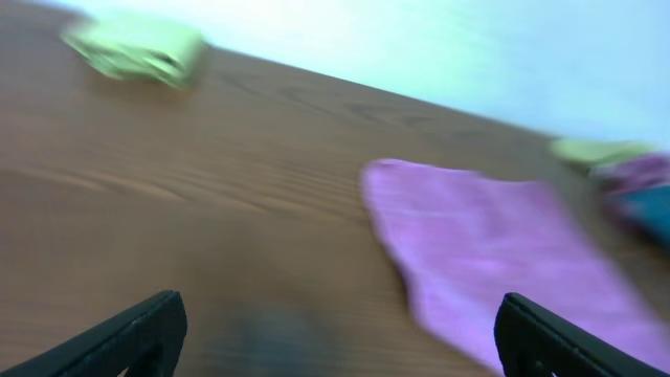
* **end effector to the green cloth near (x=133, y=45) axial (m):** 0.35
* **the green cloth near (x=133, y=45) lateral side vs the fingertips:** left
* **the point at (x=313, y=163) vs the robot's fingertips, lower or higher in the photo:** higher
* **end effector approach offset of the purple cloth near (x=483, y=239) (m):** 0.25
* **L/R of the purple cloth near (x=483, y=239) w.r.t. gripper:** right
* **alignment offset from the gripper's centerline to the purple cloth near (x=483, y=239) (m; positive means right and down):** (0.17, 0.15)
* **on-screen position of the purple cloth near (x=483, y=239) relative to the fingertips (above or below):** above
